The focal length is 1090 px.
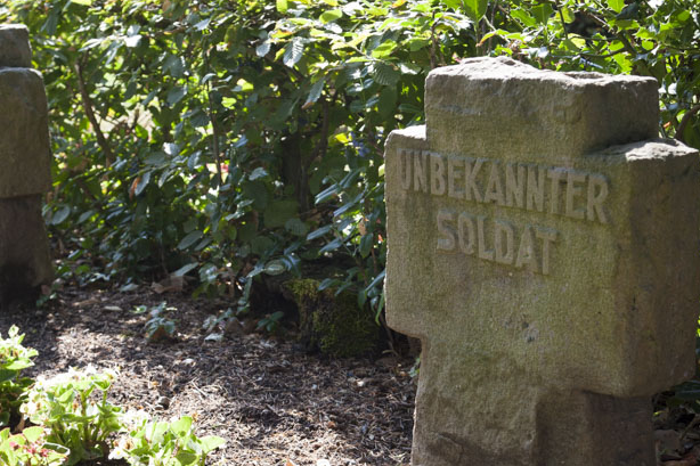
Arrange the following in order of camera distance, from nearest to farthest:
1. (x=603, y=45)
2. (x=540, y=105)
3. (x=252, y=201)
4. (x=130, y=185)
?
(x=540, y=105) → (x=603, y=45) → (x=252, y=201) → (x=130, y=185)

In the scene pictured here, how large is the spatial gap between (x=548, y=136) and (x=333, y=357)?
6.44 feet

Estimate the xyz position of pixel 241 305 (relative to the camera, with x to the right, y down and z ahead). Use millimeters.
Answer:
(-487, 326, 4850)

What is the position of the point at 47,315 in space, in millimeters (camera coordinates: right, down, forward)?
(-1459, 394, 5155)

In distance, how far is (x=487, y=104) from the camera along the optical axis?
279 cm

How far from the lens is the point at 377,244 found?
13.8ft

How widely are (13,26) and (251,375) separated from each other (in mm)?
2049

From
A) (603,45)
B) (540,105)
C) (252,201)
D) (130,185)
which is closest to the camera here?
(540,105)

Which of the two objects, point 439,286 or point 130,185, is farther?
point 130,185

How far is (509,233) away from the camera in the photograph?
280 cm

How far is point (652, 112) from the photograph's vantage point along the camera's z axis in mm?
2760

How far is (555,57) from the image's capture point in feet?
11.0

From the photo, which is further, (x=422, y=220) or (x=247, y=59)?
(x=247, y=59)

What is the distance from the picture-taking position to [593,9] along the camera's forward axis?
3.35m

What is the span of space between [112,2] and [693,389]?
11.5ft

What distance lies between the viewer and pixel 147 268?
18.3 feet

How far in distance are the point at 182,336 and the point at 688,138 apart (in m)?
2.33

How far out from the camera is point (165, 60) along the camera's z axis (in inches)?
200

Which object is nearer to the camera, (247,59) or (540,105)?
(540,105)

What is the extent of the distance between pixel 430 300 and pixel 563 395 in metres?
0.46

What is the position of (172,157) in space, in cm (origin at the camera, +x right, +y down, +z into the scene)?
(-87, -37, 530)

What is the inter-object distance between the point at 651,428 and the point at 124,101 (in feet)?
12.5

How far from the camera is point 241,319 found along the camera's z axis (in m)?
4.89
